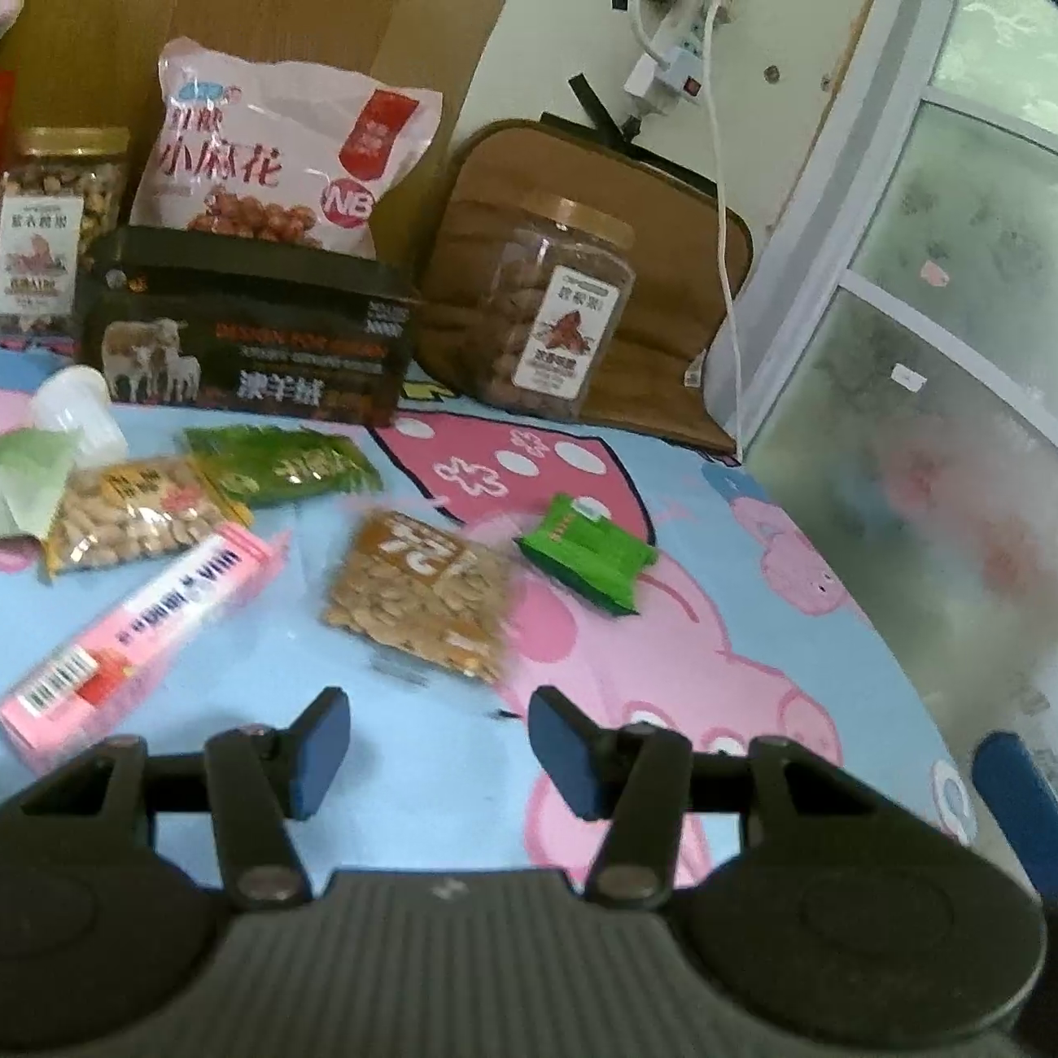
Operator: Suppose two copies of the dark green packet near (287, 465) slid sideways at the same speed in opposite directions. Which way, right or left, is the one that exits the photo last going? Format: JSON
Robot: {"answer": "right"}
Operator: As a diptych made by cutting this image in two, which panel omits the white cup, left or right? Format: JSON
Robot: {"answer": "right"}
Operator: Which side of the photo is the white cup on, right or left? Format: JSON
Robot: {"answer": "left"}
